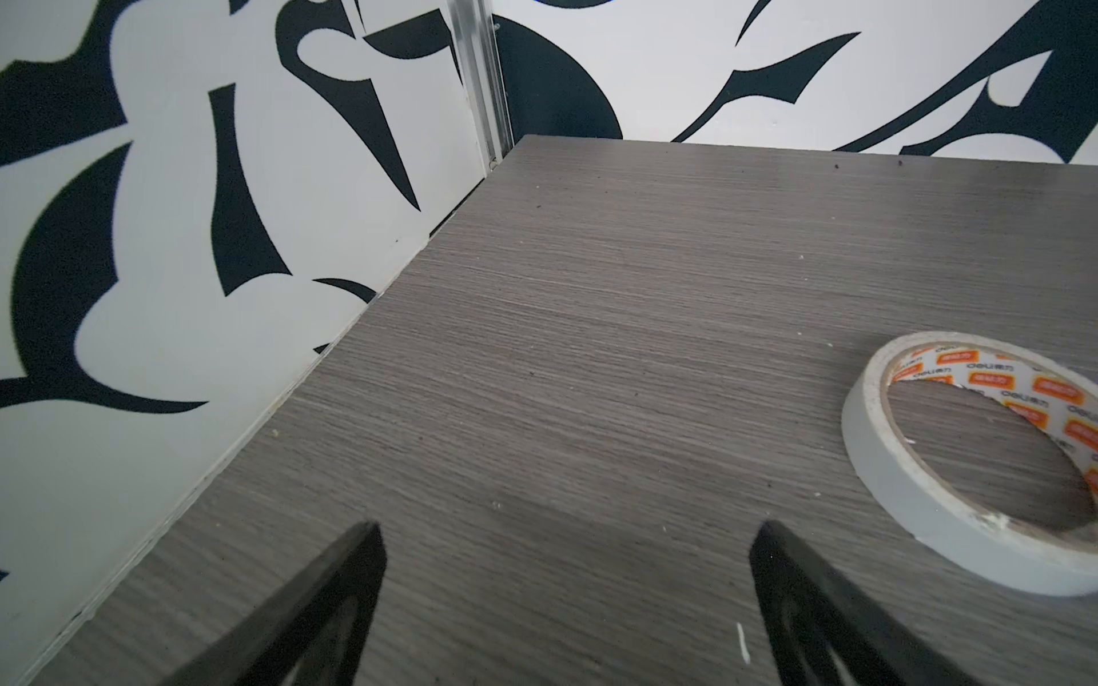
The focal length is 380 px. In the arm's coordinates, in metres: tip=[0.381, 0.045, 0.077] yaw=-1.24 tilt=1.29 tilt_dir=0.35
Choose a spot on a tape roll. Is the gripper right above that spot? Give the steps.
Tape roll: at (997, 539)
Spot straight below the gripper: (574, 620)
Gap right in the image ≈ 0.140 m
Gap up in the image ≈ 0.011 m
Image right, in the arm's axes = (cos(yaw), sin(yaw)) = (cos(-1.24), sin(-1.24)) = (0.325, -0.946)
Image up, in the arm's axes = (-sin(yaw), cos(yaw)) = (0.946, 0.325)
Move = gap right × image right + gap up × image up = 0.140 × (0.325, -0.946) + 0.011 × (0.946, 0.325) = (0.056, -0.129) m
Target = tip + move = (0.381, 0.045) + (0.056, -0.129) = (0.437, -0.084) m
Distance to move = √(0.056² + (-0.129)²) = 0.141 m
Lined up (within 0.02 m)? 0.141 ≥ 0.02, so no
